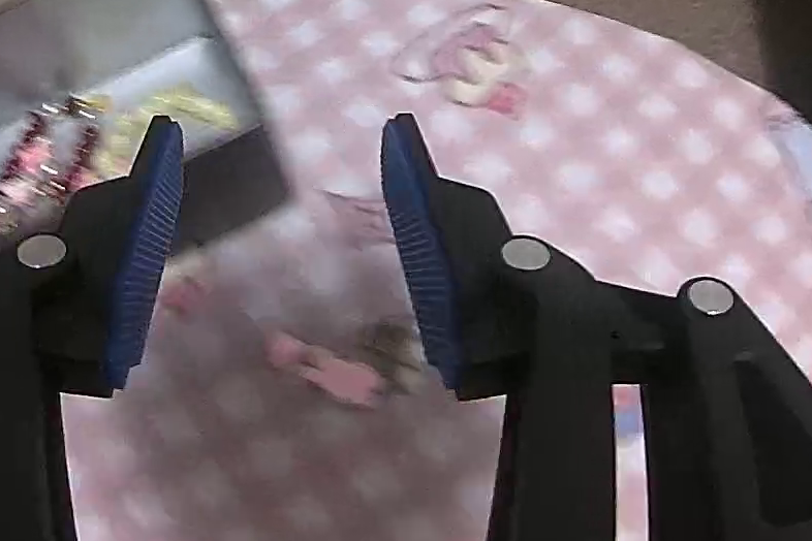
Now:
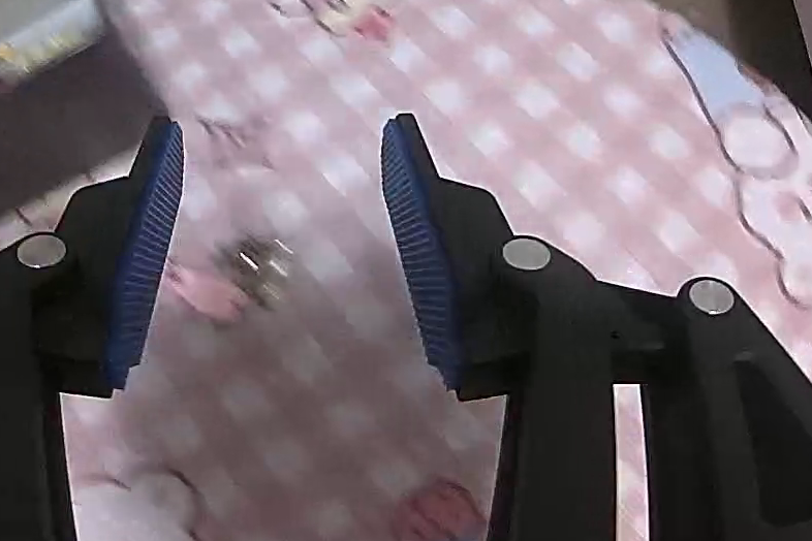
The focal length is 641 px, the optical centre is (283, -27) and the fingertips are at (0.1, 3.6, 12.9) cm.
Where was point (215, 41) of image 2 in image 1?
[337, 107]
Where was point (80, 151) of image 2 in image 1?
[196, 219]
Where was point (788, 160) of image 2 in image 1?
out of view
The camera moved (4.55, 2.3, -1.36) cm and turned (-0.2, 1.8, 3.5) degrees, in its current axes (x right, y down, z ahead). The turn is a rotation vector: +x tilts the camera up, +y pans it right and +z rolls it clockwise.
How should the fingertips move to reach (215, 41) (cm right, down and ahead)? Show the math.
In image 1: (337, 107)
Lens distortion: small
Without the rotation = (337, 107) rotated by (0.2, -1.8, -3.5) degrees = (325, 101)
Disparity in x = 325 − 215 = 110 px
Pixels from centre = 325 − 283 = 42 px
Depth = (focal length × move right − pixels from centre × move ahead) ÷ disparity = (641 × 4.55 − 42 × (-1.36)) ÷ 110 = (2916.55 − (-57.12)) ÷ 110 = 2973.67 ÷ 110 = 27.0 cm
Right of the camera = (x − centre x) × depth ÷ focal length = (215 − 283) × 27.0 ÷ 641 = -2.9 cm
Down from the camera = (y − centre y) × depth ÷ focal length = (41 − (-27)) × 27.0 ÷ 641 = 2.9 cm
From the fingertips = (right, down, depth) − fingertips = (-2.9, 2.9, 27.0) − (0.1, 3.6, 12.9) = (-3.0, -0.7, 14.1) cm
Between the fingers? no
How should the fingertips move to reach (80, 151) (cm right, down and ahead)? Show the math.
In image 1: (196, 219)
Lens distortion: too large to triangulate
Estimated depth ≈ 22.2 cm
Right of the camera ≈ -7.5 cm
Down from the camera ≈ 6.6 cm
From the fingertips = (right, down, depth) − fingertips = (-7.5, 6.6, 22.2) − (0.1, 3.6, 12.9) = (-7.6, 3.0, 9.3) cm
Between the fingers? no
